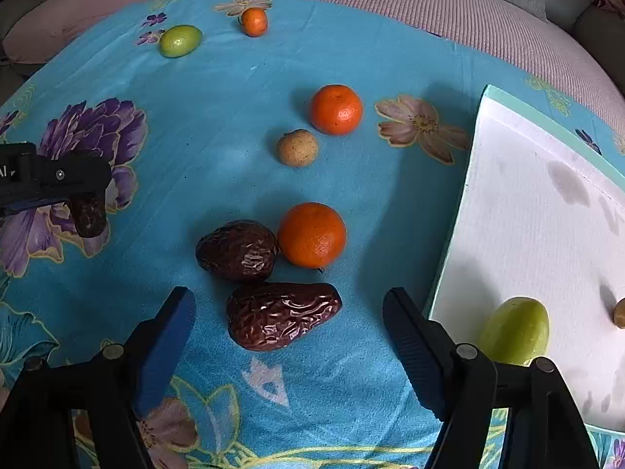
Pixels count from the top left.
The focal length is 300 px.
Question: Compared to the longan, which way vertically is the orange at x=311, y=234 in the image, down or up?
Answer: down

Question: If the green fruit at x=515, y=331 stays put, does the longan need a nudge closer to the camera or farther from the camera to meet it?
Answer: closer

Question: For the white tray at x=532, y=218 to reach the green fruit at x=515, y=331, which depth direction relative to the camera is needed: farther or closer?
Answer: closer

Question: width of the orange at x=311, y=234 less than 0.019 m? Return a boolean.
Answer: false

Question: Toward the green fruit at x=515, y=331 in the image: is the orange at x=311, y=234 moved up or down?
Answer: down

Question: For grasp planning: is the width of the longan less than 0.06 m? Return a boolean.
Answer: true

Question: To get to the green fruit at x=515, y=331, must the longan move right or left in the picture?
Answer: right

Question: In this wrist photo, which way must the white tray at x=532, y=218 be shifted sideways to sit at the horizontal centre?
Answer: left

